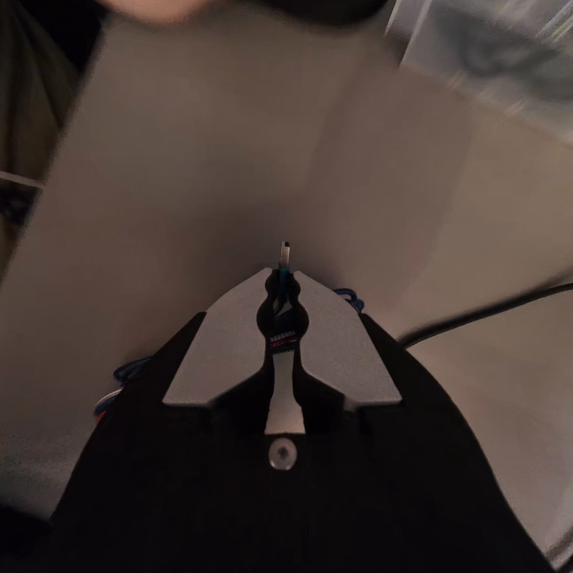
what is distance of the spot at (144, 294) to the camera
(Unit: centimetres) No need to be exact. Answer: Approx. 18 centimetres.
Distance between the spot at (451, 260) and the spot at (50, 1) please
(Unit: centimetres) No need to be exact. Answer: Approx. 53 centimetres.
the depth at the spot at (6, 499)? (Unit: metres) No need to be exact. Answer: Approx. 0.18 metres.
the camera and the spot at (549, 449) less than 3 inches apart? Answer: Nope.
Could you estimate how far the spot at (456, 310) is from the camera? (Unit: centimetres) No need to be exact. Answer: Approx. 18 centimetres.
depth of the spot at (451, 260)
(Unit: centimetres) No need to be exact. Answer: Approx. 18 centimetres.
